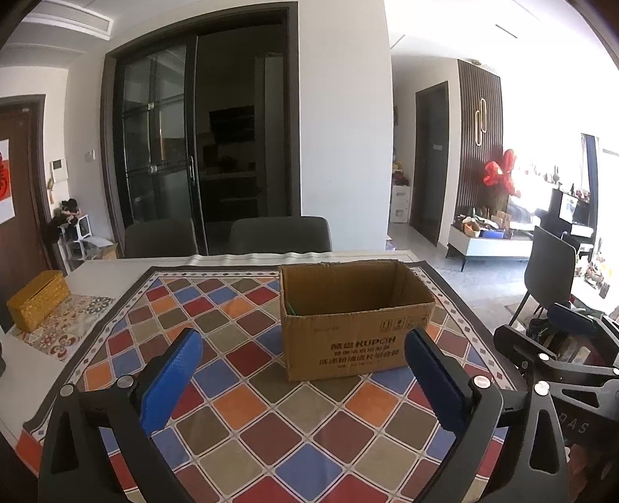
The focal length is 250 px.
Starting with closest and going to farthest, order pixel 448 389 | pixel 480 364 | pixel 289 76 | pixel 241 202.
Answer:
pixel 448 389, pixel 480 364, pixel 289 76, pixel 241 202

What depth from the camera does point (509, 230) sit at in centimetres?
212.4

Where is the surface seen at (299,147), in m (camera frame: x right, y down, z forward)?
(-0.058, -0.638, 1.407)

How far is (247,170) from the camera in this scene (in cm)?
205.6

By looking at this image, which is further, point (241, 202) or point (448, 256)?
point (448, 256)

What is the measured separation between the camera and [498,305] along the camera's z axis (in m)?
1.658

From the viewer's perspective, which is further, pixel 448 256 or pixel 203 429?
pixel 448 256

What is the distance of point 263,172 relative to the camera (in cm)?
170.6

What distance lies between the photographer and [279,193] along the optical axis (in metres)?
1.702

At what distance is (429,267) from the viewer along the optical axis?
75.3 cm

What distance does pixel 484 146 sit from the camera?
6.628 ft

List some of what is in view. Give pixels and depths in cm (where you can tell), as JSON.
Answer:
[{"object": "chequered tablecloth", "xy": [234, 408], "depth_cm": 31.5}, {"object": "yellow woven box", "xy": [38, 300]}, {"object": "open brown cardboard box", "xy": [354, 340], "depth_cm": 33.6}]

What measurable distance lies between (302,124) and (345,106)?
294 millimetres

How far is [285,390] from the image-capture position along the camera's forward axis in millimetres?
355

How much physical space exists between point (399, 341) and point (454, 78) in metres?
2.942

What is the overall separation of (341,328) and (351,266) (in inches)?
6.00

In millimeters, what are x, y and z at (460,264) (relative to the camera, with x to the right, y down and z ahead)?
(1702, 130, 2390)

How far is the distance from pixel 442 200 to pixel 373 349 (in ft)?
9.712
